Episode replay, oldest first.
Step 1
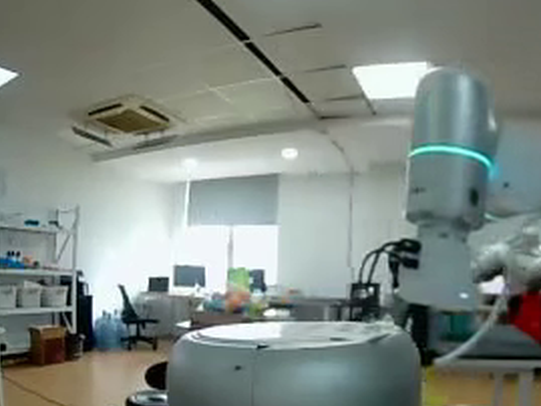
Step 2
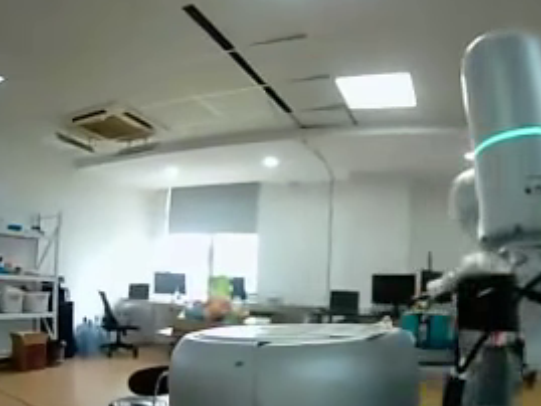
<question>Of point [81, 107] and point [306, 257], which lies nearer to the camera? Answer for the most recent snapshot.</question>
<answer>Point [81, 107].</answer>
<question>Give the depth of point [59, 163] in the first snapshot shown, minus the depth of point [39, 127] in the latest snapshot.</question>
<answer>0.65 m.</answer>
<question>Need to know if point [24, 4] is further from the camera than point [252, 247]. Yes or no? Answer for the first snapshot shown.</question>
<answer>No.</answer>
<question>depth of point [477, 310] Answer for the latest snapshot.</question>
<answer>0.26 m.</answer>
